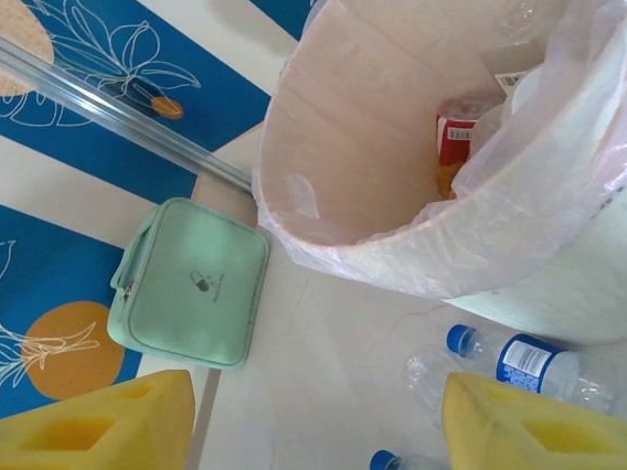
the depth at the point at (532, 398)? 77 mm.
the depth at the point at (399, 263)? 202 mm.
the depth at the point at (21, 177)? 706 mm.
